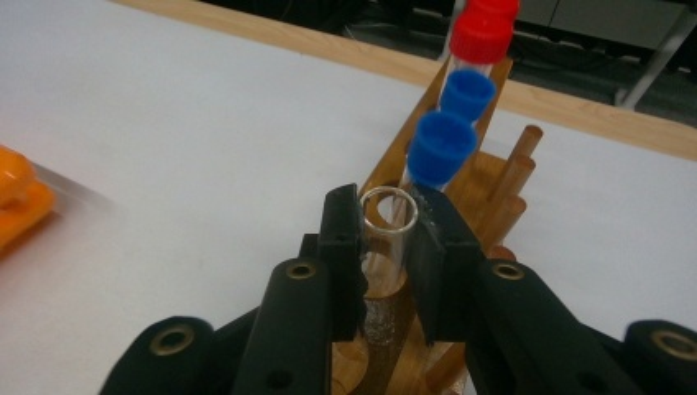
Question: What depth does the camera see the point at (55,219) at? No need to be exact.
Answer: 0.22m

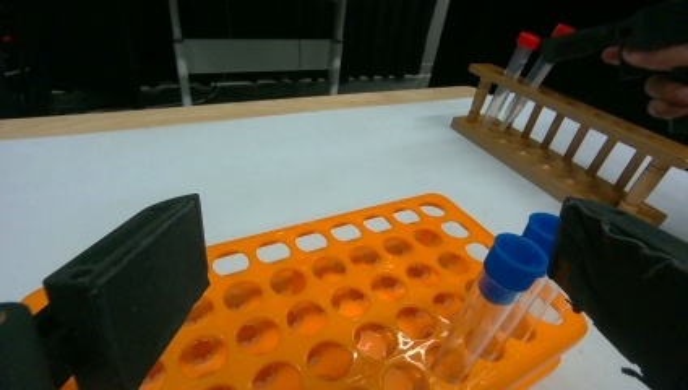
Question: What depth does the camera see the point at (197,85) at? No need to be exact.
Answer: 2.08m

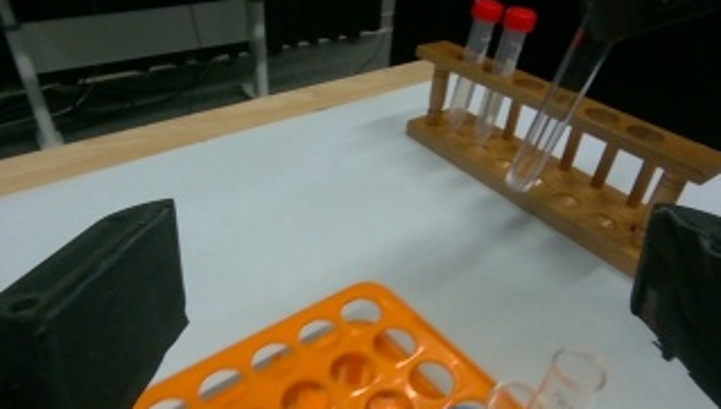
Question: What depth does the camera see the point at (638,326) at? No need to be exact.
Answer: 0.29m

